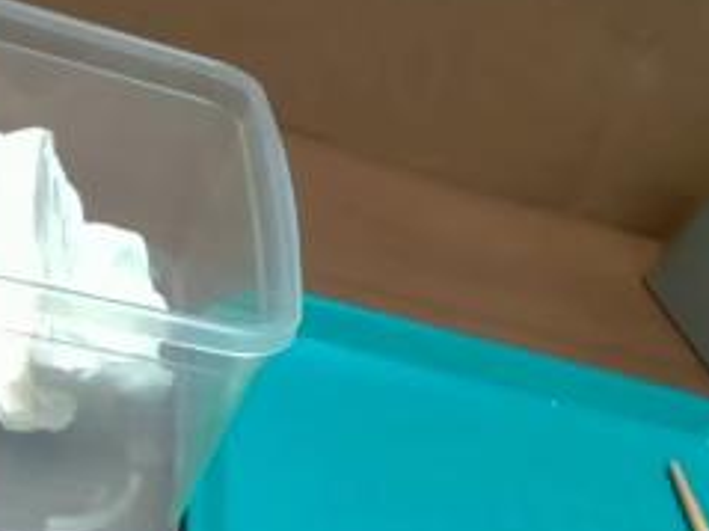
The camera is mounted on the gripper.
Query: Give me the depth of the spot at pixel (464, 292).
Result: Around 53.5 cm.
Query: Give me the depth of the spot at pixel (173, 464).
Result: Around 26.2 cm.
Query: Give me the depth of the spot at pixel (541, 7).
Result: Around 60.2 cm.
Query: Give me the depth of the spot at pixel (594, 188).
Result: Around 68.1 cm.
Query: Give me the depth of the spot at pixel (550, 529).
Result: Around 38.7 cm.
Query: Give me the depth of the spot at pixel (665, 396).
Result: Around 48.4 cm.
